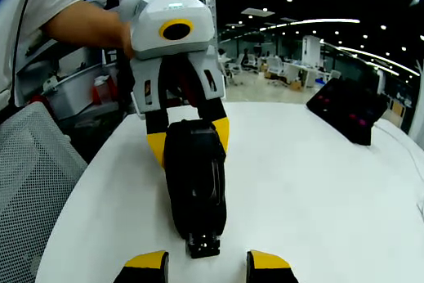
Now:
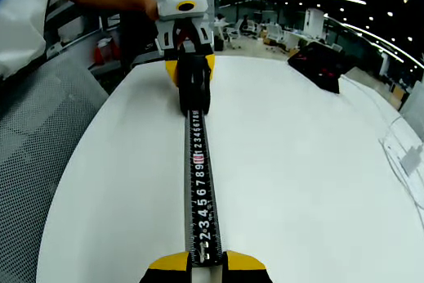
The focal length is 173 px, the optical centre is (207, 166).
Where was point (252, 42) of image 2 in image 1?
[253, 77]
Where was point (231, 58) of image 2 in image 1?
[242, 105]
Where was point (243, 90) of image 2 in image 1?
[267, 166]
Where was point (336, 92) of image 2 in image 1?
[368, 143]
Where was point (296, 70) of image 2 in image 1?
[318, 117]
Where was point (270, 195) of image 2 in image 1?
out of view
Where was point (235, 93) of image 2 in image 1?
[257, 174]
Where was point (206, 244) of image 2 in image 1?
out of view
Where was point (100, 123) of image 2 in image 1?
[70, 218]
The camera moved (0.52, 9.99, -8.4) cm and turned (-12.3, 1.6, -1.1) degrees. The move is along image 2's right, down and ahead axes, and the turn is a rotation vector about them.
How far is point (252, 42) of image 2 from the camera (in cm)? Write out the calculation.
Same point in image 1: (253, 77)
Lens distortion: too large to triangulate
Estimated depth ≈ 373.0 cm
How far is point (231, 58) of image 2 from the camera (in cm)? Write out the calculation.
Same point in image 1: (242, 105)
Lens distortion: too large to triangulate
Estimated depth ≈ 46.6 cm
